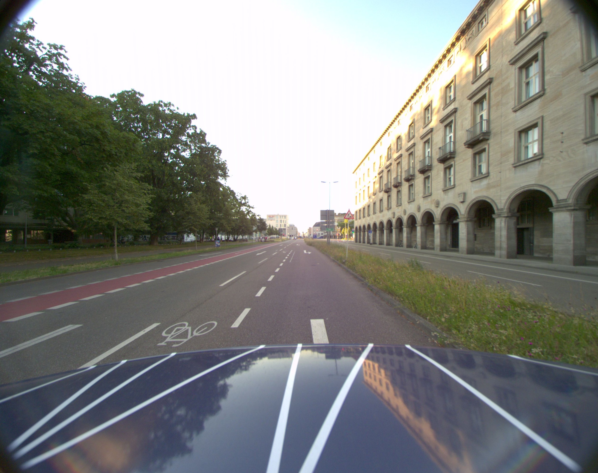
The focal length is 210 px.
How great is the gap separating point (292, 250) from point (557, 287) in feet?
67.2

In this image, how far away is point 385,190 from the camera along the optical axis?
3573cm

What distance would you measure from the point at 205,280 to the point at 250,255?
38.0 ft

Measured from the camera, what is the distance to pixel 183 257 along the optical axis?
62.6 ft

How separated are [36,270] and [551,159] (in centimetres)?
2952

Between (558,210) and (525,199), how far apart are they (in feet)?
21.6

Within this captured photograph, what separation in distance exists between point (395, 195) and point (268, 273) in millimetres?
29932

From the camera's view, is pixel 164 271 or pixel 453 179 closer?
pixel 164 271

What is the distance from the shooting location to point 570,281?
345 inches

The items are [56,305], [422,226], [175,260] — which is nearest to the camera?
[56,305]

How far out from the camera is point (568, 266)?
1154cm

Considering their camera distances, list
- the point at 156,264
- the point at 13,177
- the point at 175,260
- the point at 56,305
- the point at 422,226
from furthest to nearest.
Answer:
1. the point at 422,226
2. the point at 175,260
3. the point at 156,264
4. the point at 13,177
5. the point at 56,305

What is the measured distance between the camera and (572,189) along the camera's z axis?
37.3 feet

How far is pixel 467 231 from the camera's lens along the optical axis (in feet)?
61.4

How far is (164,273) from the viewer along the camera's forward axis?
34.5 ft

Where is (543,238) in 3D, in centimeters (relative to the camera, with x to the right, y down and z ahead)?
(1826, 1, 1574)

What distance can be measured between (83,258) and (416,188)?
113 ft

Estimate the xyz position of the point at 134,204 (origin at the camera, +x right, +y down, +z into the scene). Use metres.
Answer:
(-10.96, -2.25, 13.93)

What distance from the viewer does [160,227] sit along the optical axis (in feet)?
87.5

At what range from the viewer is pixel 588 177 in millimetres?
10684

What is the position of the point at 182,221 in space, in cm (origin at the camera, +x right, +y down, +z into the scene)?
(-1592, -231, 2834)

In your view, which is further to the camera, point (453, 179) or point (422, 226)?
point (422, 226)

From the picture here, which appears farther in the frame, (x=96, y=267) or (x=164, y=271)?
(x=96, y=267)
